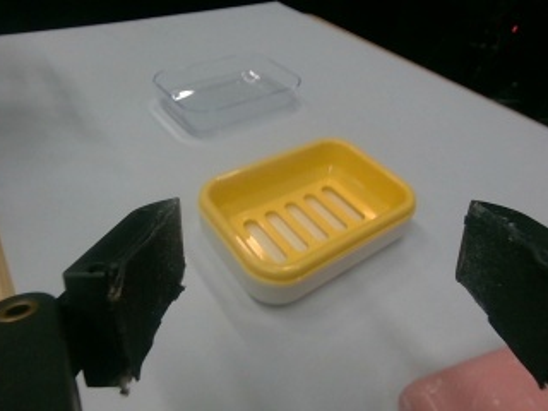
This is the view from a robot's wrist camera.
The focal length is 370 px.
The dish at (307,220) is how far from the camera? Roughly is fine. Looks like 10 in.
Checking: how far is the dish at (307,220) from point (69,125)? Roughly is fine. Around 10 in.
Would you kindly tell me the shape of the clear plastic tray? Rectangular with rounded corners
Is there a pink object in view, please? Yes, there is.
distance from camera to point (69,125)? Roughly is fine. 14 in.
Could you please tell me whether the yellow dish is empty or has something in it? The yellow dish is empty.
